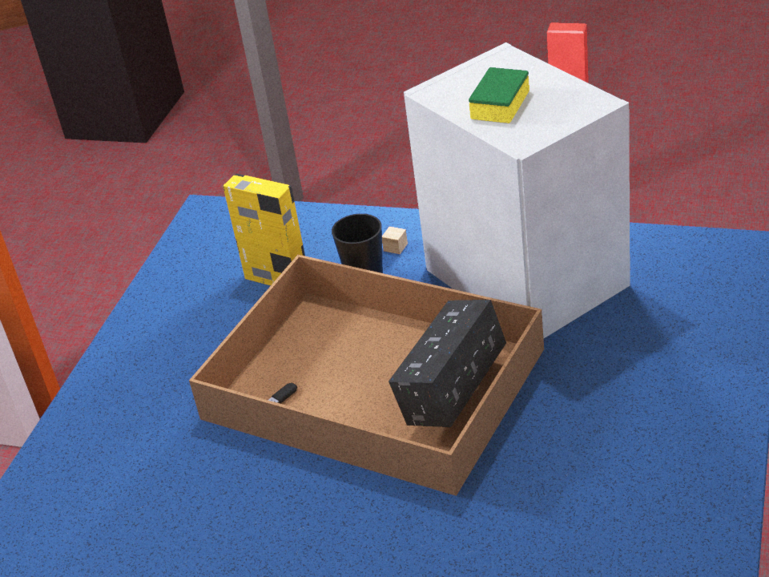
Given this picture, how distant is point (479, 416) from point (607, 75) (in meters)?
2.706

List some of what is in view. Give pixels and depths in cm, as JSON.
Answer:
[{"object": "box", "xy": [448, 363], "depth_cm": 169.6}, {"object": "plug", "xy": [283, 393], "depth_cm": 184.0}]

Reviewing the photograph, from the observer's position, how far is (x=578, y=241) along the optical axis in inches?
71.99

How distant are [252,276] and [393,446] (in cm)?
51.0

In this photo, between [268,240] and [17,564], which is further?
[268,240]

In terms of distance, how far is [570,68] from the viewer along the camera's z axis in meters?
3.373

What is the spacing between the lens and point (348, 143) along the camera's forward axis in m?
4.051

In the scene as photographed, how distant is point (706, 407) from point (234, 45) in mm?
3254

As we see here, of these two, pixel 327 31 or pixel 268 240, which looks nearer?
pixel 268 240

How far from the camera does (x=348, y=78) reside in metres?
4.377

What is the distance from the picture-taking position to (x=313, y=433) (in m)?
1.730

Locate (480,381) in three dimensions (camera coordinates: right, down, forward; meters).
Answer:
(0.130, 0.126, 1.763)

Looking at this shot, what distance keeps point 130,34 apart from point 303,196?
78.0cm

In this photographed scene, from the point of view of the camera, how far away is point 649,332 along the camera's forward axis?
73.40 inches

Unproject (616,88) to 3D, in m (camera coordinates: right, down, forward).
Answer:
(0.734, -0.633, 4.114)

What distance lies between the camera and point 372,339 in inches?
75.71

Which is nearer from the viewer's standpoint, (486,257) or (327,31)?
(486,257)

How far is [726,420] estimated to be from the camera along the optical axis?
1.713m
